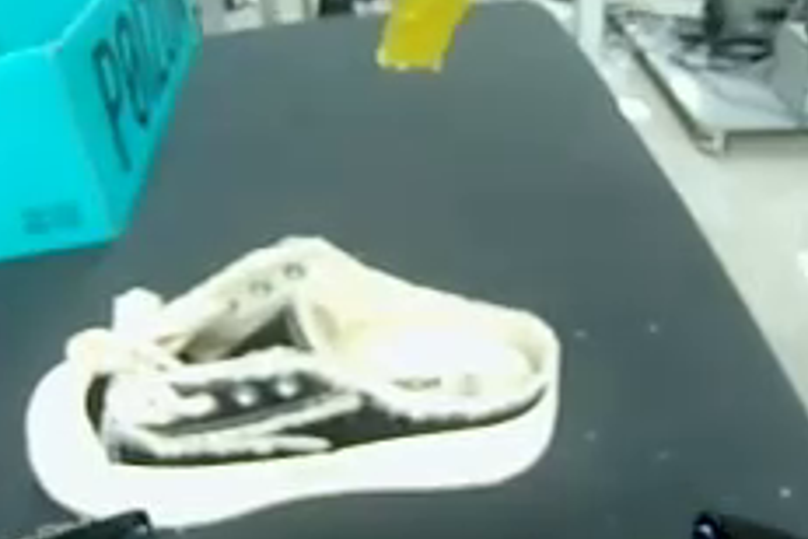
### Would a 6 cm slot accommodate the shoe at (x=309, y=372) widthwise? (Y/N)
N

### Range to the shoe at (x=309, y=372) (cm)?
about 27.6 cm

